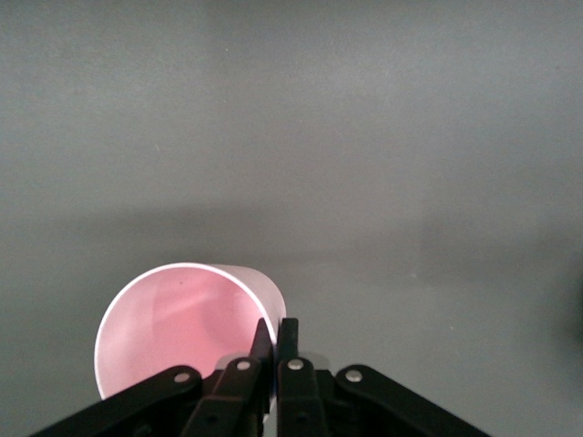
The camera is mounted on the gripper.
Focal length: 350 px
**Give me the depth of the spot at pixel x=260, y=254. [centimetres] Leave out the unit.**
38.4

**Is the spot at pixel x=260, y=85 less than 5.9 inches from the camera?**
No

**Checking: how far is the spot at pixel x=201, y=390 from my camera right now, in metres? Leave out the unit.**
0.112

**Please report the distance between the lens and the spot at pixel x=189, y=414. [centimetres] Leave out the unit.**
10.7

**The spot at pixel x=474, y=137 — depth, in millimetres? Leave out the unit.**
357

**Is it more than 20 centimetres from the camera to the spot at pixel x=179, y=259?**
Yes

